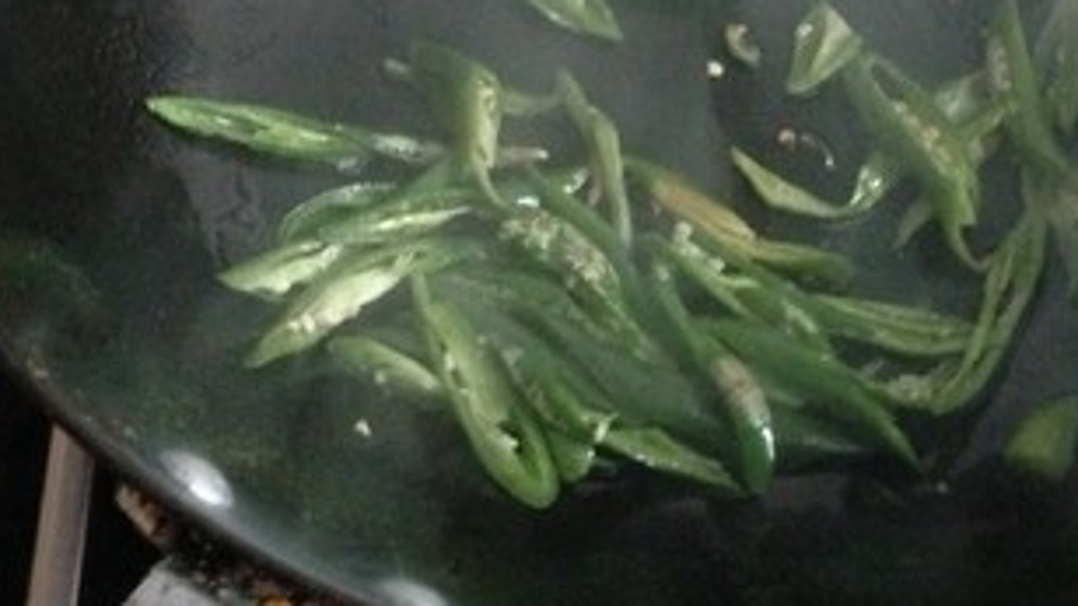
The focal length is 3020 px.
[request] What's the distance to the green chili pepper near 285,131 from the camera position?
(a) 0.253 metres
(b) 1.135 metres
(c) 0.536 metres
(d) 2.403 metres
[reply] (c) 0.536 metres
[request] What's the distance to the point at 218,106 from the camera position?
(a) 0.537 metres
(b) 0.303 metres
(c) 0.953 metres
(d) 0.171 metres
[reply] (a) 0.537 metres
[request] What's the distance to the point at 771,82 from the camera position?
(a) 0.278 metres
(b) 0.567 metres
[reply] (b) 0.567 metres
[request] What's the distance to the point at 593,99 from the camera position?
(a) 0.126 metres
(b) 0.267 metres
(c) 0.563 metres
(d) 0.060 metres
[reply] (c) 0.563 metres
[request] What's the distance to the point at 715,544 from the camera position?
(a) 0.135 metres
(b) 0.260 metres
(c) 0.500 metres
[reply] (c) 0.500 metres
